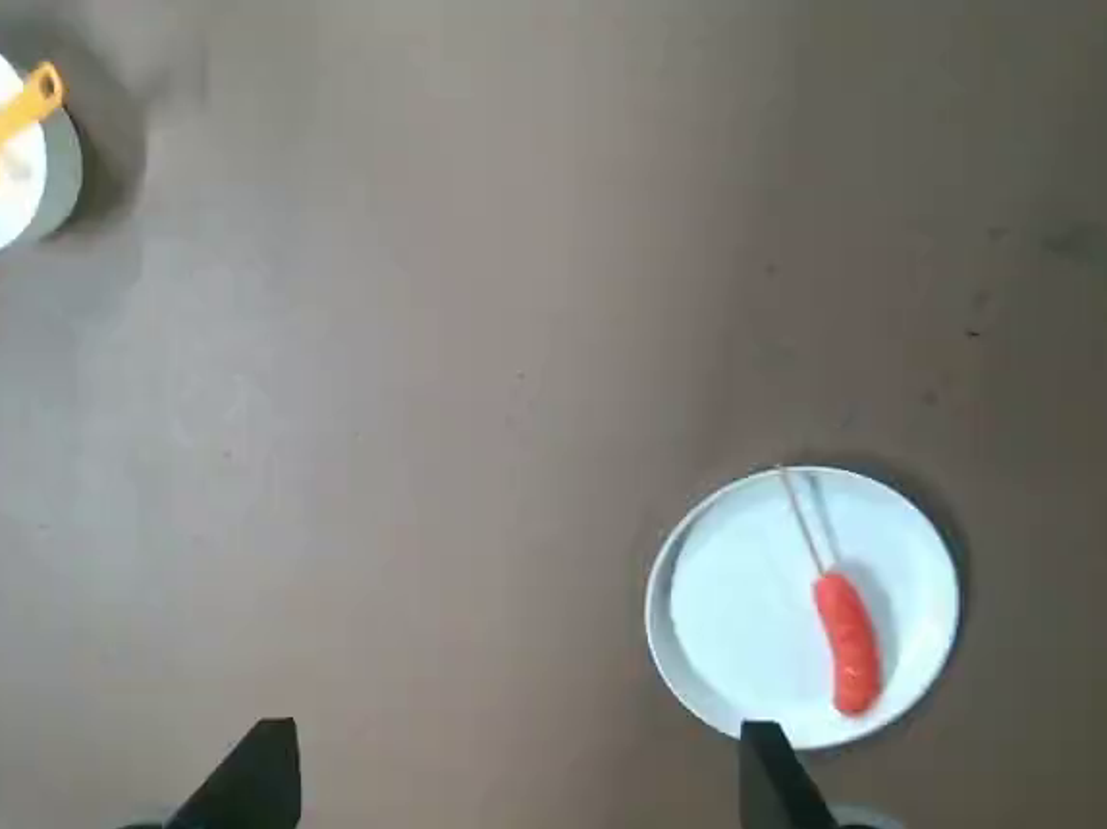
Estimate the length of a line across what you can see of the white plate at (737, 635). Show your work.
True span ≈ 18.3 cm
Edge pixels: (647, 607), (957, 607)
Span in the image = 957 - 647 = 310 px
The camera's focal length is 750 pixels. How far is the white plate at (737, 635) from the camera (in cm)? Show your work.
Distance from the camera = focal length * true span / span in the image = 750 * 18.3 / 310 = 44.3 cm
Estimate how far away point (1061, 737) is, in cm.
46.8
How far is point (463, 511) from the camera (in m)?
0.47
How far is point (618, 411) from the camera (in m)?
0.45
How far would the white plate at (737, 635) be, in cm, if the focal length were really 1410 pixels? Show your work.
Distance from the camera = focal length * true span / span in the image = 1410 * 18.3 / 310 = 83.2 cm
